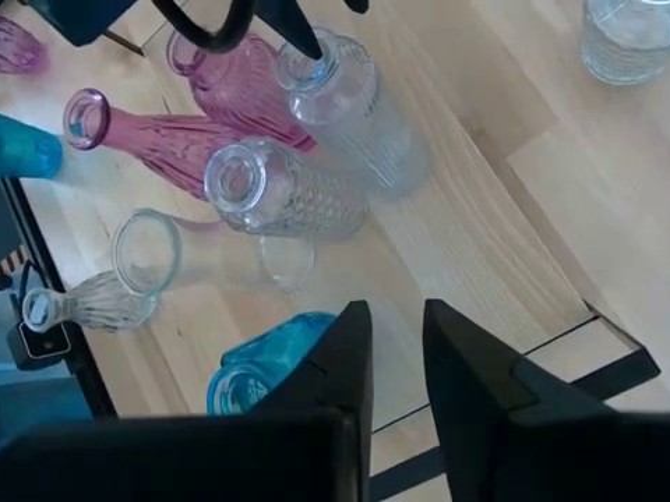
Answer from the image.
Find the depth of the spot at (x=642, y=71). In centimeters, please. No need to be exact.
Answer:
The camera is 28 cm from the spot at (x=642, y=71).
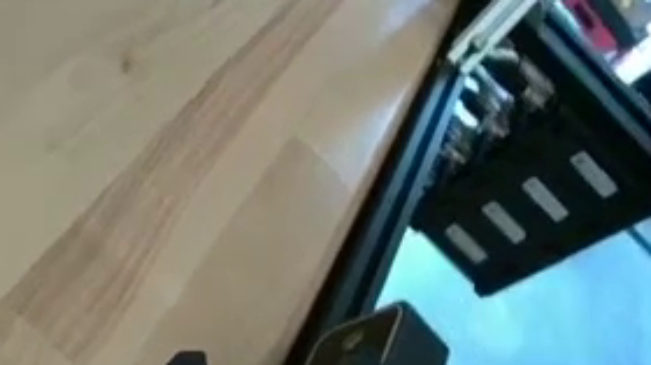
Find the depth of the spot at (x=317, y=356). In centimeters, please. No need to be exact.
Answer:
The camera is 28 cm from the spot at (x=317, y=356).
